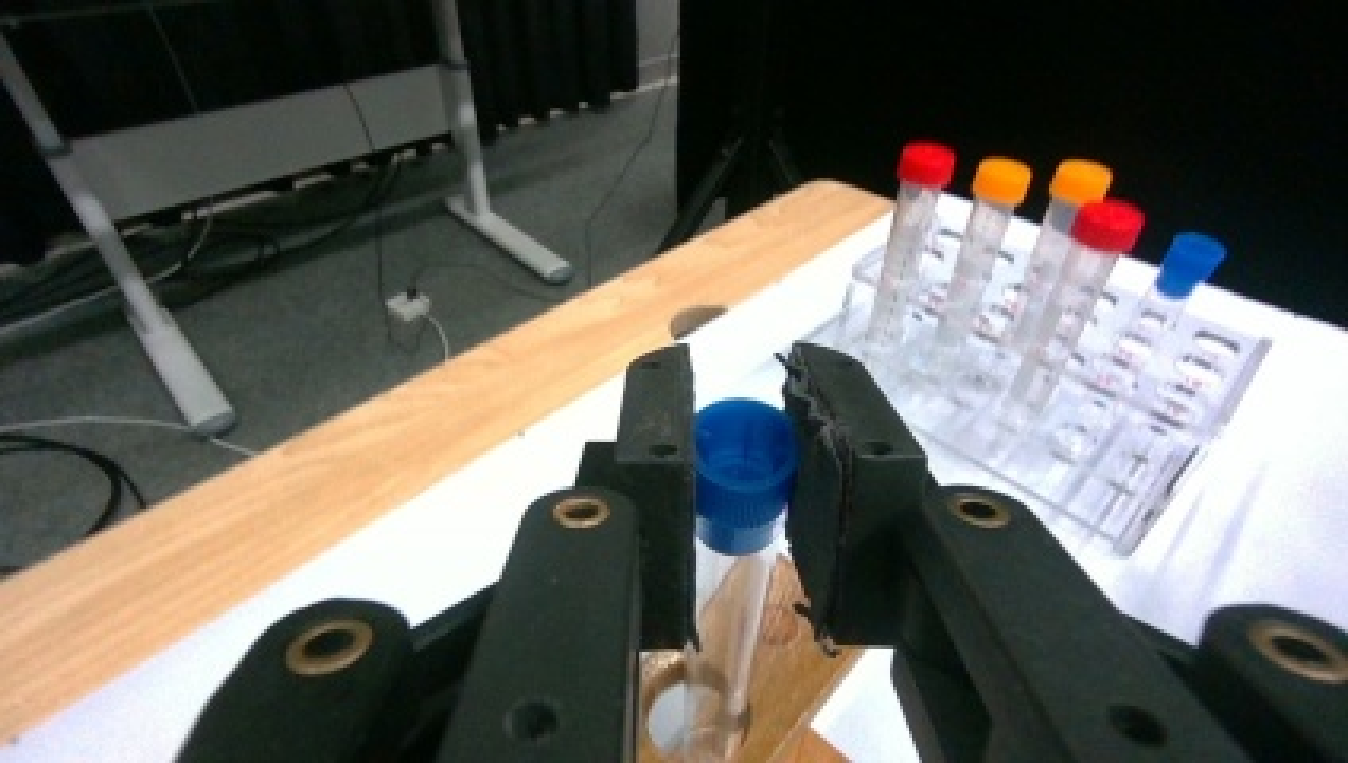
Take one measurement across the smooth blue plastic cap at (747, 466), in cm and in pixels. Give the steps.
Real span ≈ 2.0 cm
Edge pixels: (747, 402), (747, 554)
Apparent span = 554 − 402 = 152 px
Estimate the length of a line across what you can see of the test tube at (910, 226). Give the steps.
Real span ≈ 10.3 cm
Edge pixels: (877, 359), (931, 143)
Apparent span = √((931 − 877)² + (359 − 143)²) = 223 px
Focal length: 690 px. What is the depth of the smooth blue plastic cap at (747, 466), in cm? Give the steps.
Depth = focal length × real span ÷ apparent span = 690 × 2.0 ÷ 152 = 9.1 cm
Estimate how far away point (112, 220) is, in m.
1.262
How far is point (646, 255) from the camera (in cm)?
169.8
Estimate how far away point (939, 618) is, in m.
0.069
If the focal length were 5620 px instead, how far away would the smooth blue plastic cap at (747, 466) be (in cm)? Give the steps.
Depth = focal length × real span ÷ apparent span = 5620 × 2.0 ÷ 152 = 73.9 cm
